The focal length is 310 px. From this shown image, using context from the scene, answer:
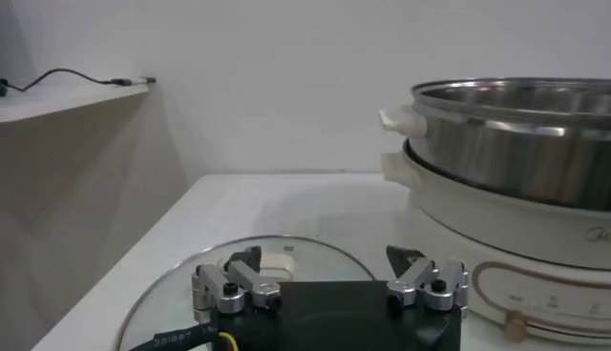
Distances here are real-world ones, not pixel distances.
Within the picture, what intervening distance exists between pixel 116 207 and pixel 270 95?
1.595 ft

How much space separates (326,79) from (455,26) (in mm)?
265

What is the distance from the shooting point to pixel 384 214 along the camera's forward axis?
53.5 cm

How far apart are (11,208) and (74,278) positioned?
0.798 feet

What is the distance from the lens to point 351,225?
50.6 cm

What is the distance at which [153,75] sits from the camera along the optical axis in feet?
2.183

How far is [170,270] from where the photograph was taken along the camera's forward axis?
16.43 inches

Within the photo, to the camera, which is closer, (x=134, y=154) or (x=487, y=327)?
(x=487, y=327)

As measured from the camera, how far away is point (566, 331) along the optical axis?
10.75 inches

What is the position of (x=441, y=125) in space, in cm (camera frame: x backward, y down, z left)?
(-29.7, -5.0, -12.7)

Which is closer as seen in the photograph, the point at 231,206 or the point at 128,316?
the point at 128,316

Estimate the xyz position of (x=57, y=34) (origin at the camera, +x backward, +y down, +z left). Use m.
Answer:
(-0.649, -0.300, 0.525)

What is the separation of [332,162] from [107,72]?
1.728ft

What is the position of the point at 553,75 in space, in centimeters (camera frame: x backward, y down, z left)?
(-61.4, -20.3, -48.4)

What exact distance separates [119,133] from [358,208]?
56.6cm

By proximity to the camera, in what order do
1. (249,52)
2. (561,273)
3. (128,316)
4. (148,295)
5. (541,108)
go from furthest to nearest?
(249,52) → (541,108) → (148,295) → (128,316) → (561,273)

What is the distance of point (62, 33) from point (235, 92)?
37.7 centimetres

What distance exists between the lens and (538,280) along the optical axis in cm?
26.9

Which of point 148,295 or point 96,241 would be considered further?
point 96,241

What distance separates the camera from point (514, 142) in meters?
0.245

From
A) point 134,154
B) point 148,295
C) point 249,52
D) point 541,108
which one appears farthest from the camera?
point 134,154

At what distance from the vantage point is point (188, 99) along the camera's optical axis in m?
0.678

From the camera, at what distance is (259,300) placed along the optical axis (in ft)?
0.504
